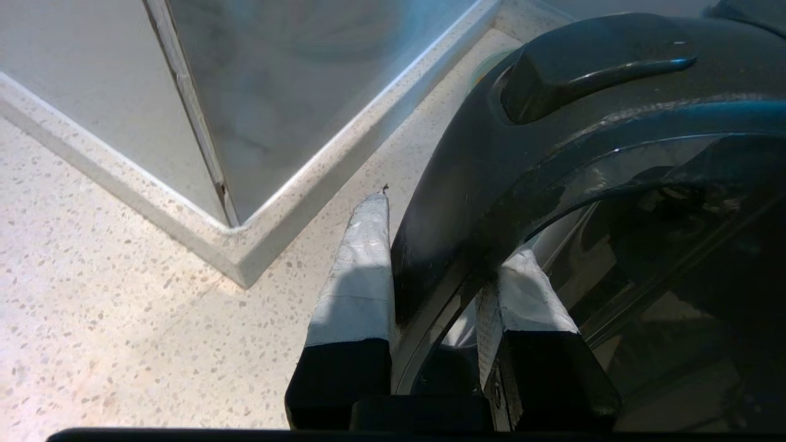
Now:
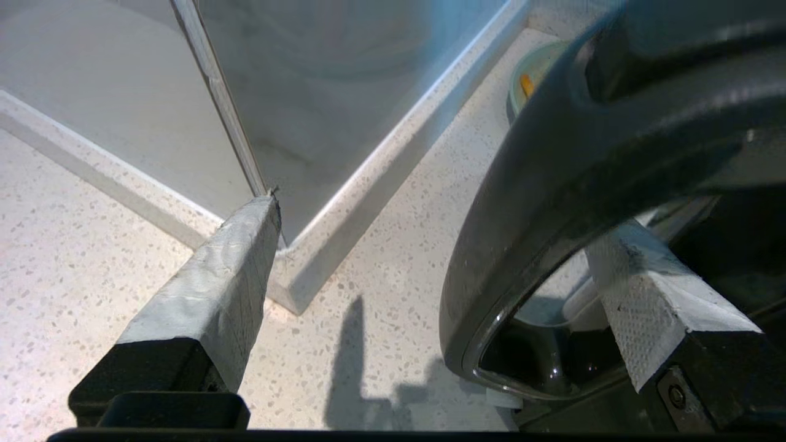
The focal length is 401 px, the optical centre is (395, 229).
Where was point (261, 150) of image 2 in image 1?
[221, 138]
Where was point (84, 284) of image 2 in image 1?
[25, 243]
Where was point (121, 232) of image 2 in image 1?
[68, 193]
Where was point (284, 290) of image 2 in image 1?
[233, 265]
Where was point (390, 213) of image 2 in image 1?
[343, 198]
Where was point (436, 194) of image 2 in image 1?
[388, 184]
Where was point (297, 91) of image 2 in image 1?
[260, 84]
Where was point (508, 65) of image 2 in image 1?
[470, 64]
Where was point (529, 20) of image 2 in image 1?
[495, 21]
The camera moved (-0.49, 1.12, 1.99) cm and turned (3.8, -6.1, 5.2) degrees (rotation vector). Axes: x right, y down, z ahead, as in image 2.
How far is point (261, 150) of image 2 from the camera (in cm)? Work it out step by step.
In image 1: (221, 138)
Lens distortion: small
With the camera's turn undone = (221, 138) rotated by (-3.8, 6.1, -5.2) degrees = (265, 182)
Shift in y = 182 − 150 = 32 px
Pixels from centre = 182 − 229 = -47 px
Depth = (focal length × move down − pixels from centre × move ahead) / shift = (401 × 1.12 − (-47) × 1.99) / 32 = (449.12 − (-93.53)) / 32 = 542.65 / 32 = 17.0 cm
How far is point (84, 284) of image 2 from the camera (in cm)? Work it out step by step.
In image 1: (25, 243)
Lens distortion: small
With the camera's turn undone = (25, 243) rotated by (-3.8, 6.1, -5.2) degrees = (99, 296)
Shift in x = 99 − 84 = 15 px
Pixels from centre = 99 − 395 = -296 px
Depth = (focal length × move right − pixels from centre × move ahead) / shift = (401 × (-0.49) − (-296) × 1.99) / 15 = (-196.49 − (-589.04)) / 15 = 392.55 / 15 = 26.2 cm
